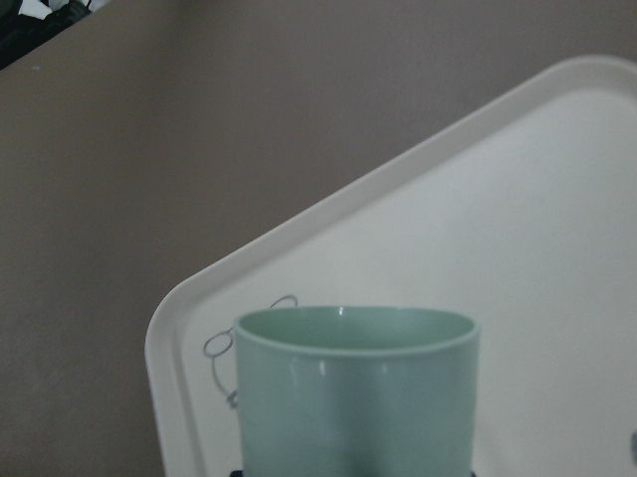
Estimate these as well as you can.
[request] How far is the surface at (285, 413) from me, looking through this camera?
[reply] About 0.121 meters.
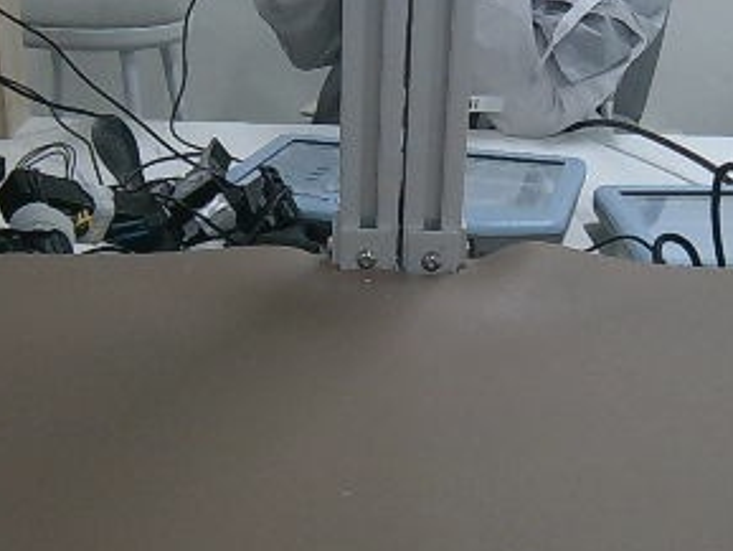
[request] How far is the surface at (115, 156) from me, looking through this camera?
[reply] About 0.982 meters.
